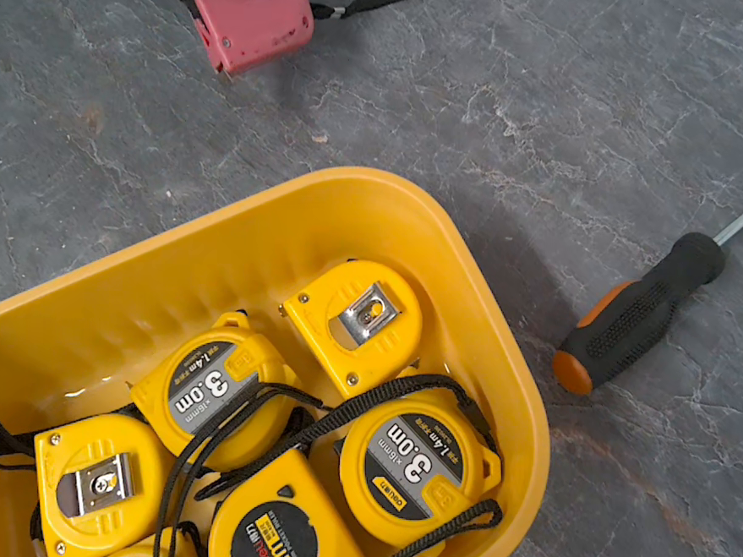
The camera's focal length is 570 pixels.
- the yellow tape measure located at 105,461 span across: 2.1 inches
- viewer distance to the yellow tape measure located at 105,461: 9.6 inches
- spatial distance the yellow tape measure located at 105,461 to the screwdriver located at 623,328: 9.1 inches
